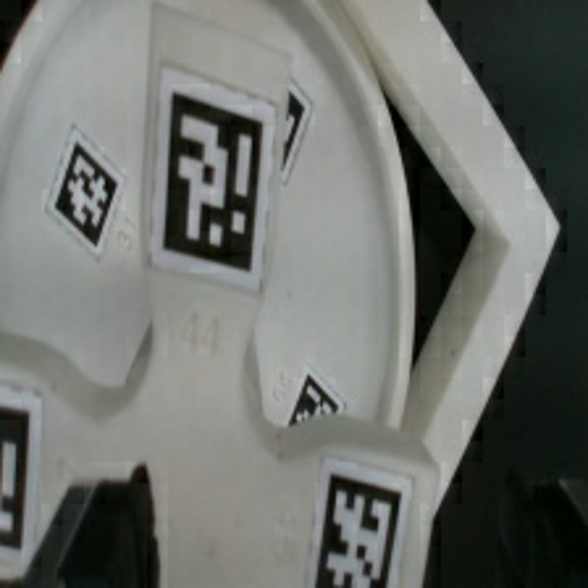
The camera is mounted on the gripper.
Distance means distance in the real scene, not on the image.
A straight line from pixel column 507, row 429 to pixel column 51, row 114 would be 256 mm long.
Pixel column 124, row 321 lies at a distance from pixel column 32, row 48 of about 75 mm.
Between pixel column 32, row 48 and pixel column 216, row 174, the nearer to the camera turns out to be pixel column 216, row 174.
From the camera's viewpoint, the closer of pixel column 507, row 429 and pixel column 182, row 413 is pixel column 182, row 413.
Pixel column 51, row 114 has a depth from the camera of 182 mm.
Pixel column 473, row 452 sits 243 mm from the camera.
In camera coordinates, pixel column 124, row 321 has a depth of 198 mm.
